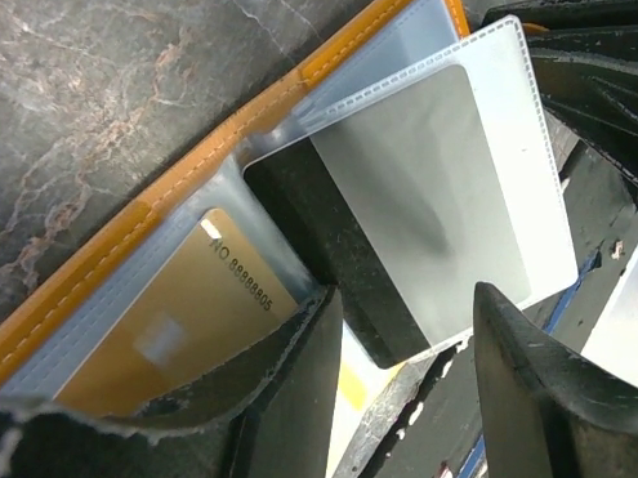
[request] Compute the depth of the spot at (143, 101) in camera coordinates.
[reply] Approx. 11.2 centimetres
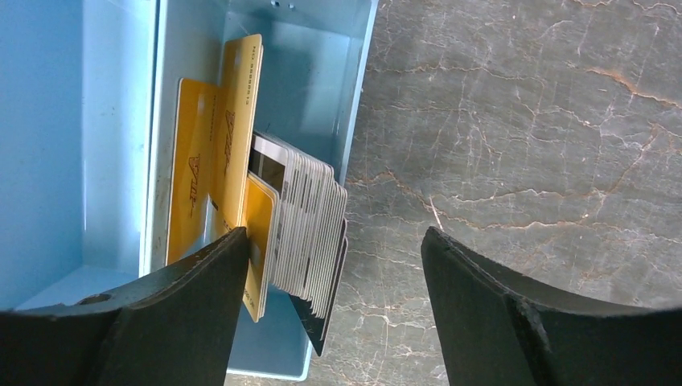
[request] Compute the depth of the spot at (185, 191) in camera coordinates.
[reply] Approx. 15.7 centimetres
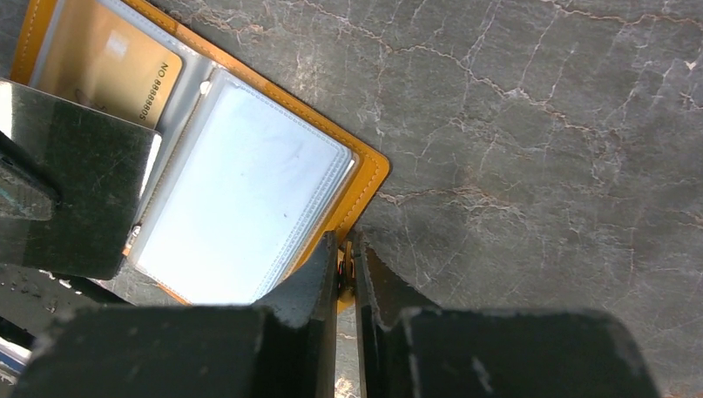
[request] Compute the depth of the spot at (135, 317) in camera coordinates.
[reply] Approx. 3.3 centimetres
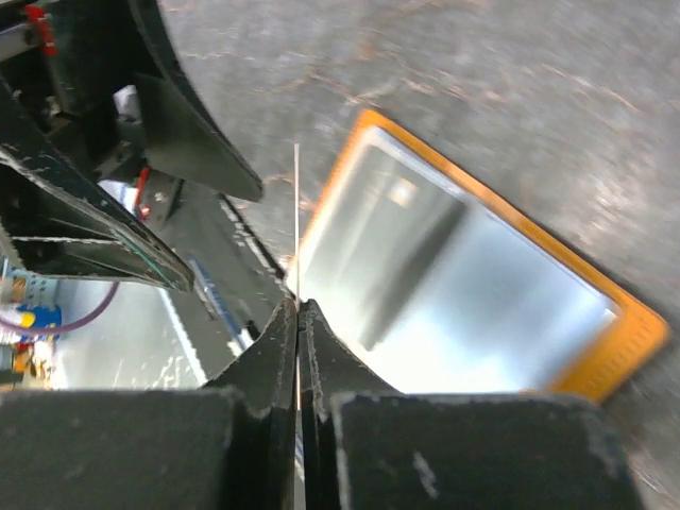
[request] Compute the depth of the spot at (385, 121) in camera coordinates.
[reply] Approx. 22.6 centimetres
